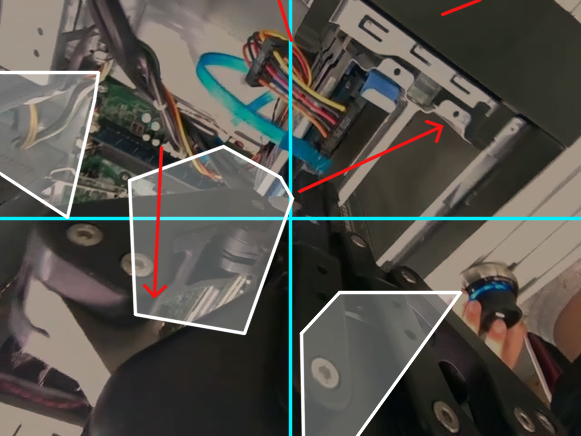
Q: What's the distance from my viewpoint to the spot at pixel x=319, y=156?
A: approx. 185 millimetres
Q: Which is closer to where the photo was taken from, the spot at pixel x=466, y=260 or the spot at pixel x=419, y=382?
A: the spot at pixel x=419, y=382
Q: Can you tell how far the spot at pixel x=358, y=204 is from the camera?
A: approx. 329 millimetres
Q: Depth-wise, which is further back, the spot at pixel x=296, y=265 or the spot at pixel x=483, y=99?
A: the spot at pixel x=483, y=99
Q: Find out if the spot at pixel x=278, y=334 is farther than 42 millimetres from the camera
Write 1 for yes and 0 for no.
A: 1
